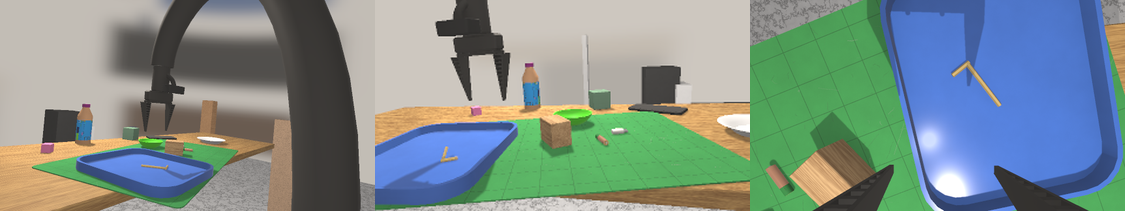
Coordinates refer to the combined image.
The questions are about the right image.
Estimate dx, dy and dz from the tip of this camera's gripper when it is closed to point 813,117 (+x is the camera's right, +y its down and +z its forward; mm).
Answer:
(-172, -33, 92)

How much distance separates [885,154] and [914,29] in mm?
170

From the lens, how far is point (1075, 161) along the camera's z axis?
215 millimetres

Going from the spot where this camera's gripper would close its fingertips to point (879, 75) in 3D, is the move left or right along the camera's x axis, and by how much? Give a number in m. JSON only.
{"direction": "left", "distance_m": 0.082}

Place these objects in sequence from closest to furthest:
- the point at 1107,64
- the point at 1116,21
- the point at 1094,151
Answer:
the point at 1107,64 → the point at 1094,151 → the point at 1116,21

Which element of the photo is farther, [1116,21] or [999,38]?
[1116,21]

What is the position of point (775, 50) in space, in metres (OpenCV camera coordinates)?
(-0.212, -0.072, 0.209)

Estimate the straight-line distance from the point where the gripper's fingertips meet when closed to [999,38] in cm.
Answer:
17.5

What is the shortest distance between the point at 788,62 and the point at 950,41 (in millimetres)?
215

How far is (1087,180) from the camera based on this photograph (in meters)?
0.21

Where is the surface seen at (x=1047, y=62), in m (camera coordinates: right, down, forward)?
(0.142, -0.056, 0.206)

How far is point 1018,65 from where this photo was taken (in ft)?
0.68

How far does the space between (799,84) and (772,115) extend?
0.06 m

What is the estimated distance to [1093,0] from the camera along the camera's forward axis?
0.606 feet

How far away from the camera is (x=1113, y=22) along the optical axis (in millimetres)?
1076

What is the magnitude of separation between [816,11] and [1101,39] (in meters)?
1.46

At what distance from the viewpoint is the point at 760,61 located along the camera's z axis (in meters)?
0.21

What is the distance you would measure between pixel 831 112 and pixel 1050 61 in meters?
0.30

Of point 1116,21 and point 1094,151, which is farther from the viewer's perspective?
point 1116,21

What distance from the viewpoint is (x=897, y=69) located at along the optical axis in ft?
0.62

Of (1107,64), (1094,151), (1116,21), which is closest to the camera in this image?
(1107,64)

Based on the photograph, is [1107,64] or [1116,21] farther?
[1116,21]

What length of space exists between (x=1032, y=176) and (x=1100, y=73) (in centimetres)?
15.5

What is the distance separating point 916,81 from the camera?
20.8 centimetres

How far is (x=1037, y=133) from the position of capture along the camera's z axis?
0.21 m

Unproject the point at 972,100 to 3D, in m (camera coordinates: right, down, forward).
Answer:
(0.047, -0.007, 0.210)
